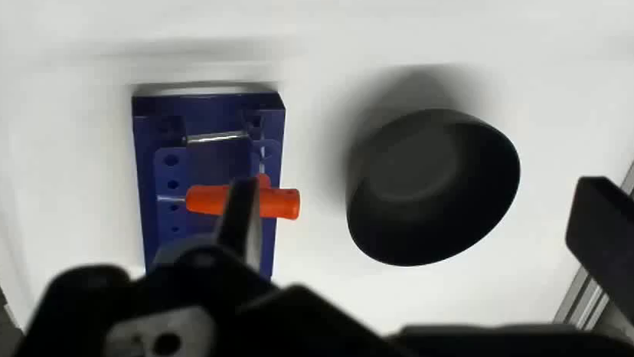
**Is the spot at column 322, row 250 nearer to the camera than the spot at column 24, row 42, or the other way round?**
The spot at column 24, row 42, it seems.

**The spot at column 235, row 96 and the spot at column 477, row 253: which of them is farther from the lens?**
Probably the spot at column 477, row 253.

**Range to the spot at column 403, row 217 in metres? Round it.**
0.65 meters or so.

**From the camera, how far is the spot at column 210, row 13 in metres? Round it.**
The camera is 0.46 meters from the spot at column 210, row 13.

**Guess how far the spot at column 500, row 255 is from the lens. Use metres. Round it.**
0.74 meters, roughly.

